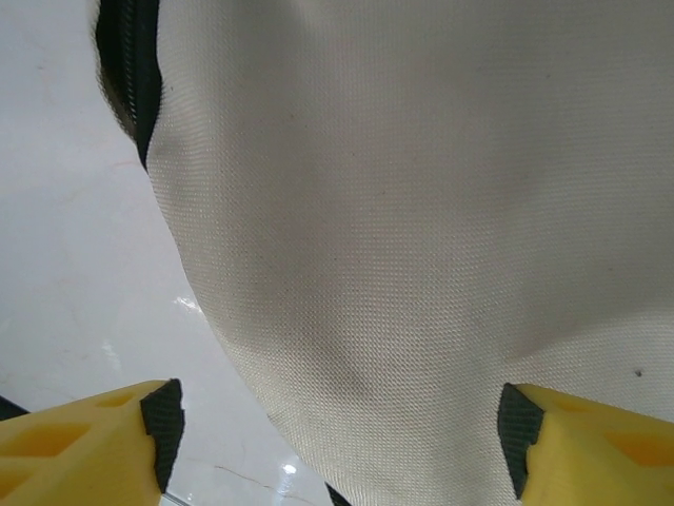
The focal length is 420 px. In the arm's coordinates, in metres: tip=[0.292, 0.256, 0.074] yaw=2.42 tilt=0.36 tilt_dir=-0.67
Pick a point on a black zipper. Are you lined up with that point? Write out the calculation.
Black zipper: at (132, 84)
Going straight down, the gripper lands at: (354, 373)
Offset right in the picture ~ -0.063 m
Offset up in the picture ~ 0.064 m
Picture right, in the arm's axes = (cos(yaw), sin(yaw)) = (cos(2.42), sin(2.42)) = (-0.751, 0.661)
Picture up, in the arm's axes = (-sin(yaw), cos(yaw)) = (-0.661, -0.751)
Move = offset right * picture right + offset up * picture up = -0.063 * (-0.751, 0.661) + 0.064 * (-0.661, -0.751) = (0.005, -0.090) m
Goal = tip + move = (0.292, 0.256) + (0.005, -0.090) = (0.297, 0.166) m
Length of the move = sqrt(0.005**2 + (-0.090)**2) = 0.090 m
Lined up (within 0.02 m)? 0.090 >= 0.02, so no
